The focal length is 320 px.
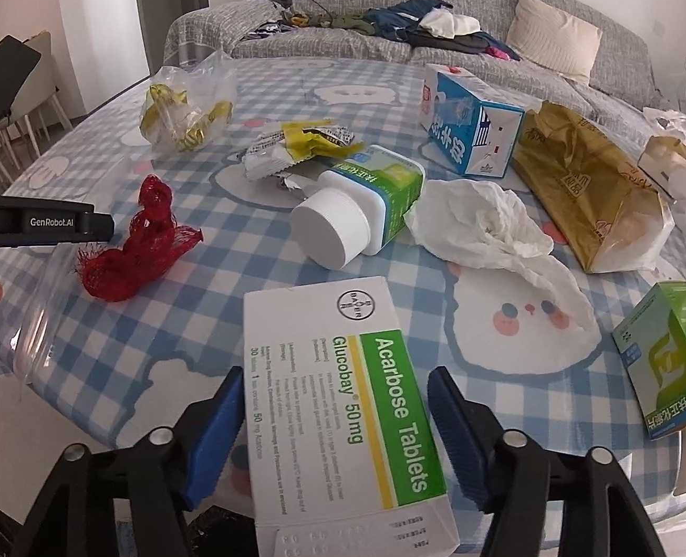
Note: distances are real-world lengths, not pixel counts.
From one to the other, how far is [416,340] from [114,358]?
0.496ft

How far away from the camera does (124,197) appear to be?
0.216 metres

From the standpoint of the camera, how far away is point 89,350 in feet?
0.434

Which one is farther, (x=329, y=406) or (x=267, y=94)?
(x=267, y=94)

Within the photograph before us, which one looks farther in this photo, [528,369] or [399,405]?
[528,369]

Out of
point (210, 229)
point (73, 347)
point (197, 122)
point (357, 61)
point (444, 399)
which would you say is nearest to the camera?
point (444, 399)

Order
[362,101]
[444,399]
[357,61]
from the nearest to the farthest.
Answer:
[444,399]
[362,101]
[357,61]

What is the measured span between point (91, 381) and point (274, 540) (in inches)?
4.83

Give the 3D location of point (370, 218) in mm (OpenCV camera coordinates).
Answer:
(13, -28, 149)

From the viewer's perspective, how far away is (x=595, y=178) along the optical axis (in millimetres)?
176

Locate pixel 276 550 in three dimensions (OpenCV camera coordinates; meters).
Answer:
(-0.019, 0.078, 0.067)

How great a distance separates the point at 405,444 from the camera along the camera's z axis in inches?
3.65

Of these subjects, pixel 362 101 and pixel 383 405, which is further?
pixel 362 101

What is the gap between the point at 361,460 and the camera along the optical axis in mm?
89

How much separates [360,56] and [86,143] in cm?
85.4

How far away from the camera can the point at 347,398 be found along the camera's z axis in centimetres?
10.3

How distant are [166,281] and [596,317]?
10.06 inches

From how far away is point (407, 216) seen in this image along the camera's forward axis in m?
0.167

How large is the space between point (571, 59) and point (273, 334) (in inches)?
65.03

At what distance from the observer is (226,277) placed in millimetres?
165

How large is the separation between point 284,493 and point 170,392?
74 millimetres

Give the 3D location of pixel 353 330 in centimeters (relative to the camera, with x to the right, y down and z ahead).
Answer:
(0.4, 1.9, 12.1)

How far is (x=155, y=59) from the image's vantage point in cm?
217.7
